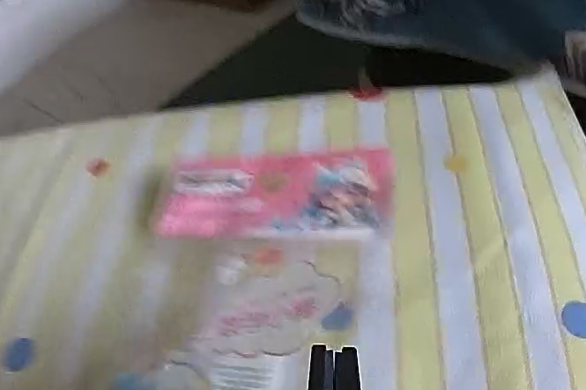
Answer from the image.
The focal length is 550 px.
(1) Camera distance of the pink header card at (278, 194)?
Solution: roughly 20.8 centimeters
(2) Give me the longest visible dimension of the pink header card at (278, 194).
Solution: roughly 9.4 centimeters
